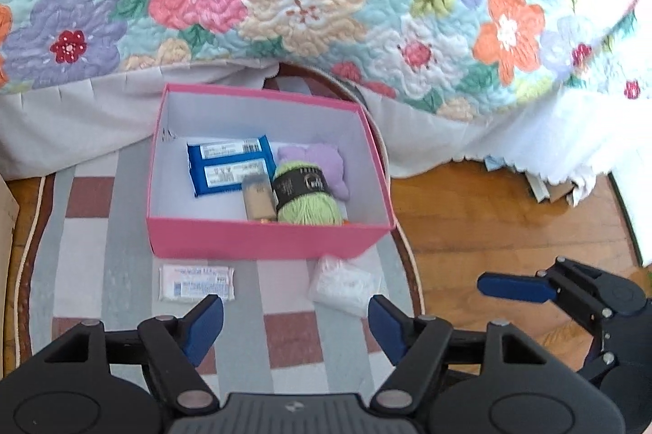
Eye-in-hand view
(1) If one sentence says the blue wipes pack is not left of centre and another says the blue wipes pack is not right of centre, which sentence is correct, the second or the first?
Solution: the second
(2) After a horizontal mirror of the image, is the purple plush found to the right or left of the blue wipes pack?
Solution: left
